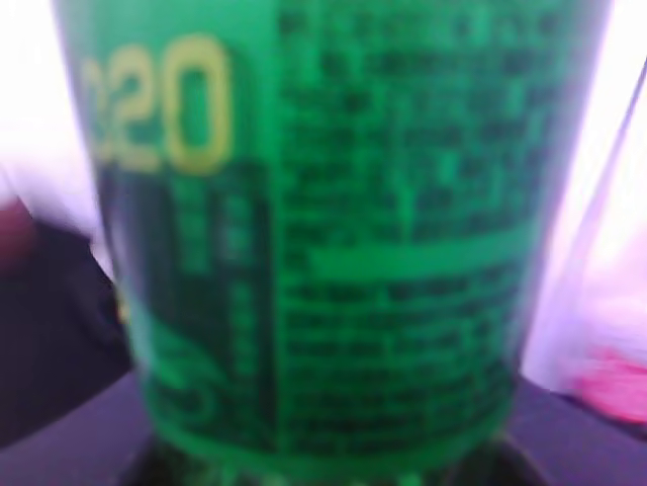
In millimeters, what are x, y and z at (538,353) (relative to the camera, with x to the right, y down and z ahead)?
(187, 113, 438)

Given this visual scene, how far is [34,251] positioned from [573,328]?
0.583m

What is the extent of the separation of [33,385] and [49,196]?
0.906 ft

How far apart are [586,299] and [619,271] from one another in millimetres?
33

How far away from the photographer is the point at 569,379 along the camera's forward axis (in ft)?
1.390

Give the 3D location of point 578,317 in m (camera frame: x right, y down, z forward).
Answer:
(0.210, 0.077, 0.415)

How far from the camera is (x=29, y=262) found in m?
0.586

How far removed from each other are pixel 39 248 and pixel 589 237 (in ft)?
1.949

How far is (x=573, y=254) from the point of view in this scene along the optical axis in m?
0.411

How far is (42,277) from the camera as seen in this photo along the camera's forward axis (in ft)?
1.857

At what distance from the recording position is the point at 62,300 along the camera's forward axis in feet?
1.750

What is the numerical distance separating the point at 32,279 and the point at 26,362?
0.128 meters

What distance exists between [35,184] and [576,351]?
0.641 meters

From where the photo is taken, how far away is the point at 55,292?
54.5 cm

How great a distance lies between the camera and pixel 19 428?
1.349 feet

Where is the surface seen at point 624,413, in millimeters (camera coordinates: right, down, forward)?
(184, 116, 308)

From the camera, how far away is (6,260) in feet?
1.855

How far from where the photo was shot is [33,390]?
442 millimetres
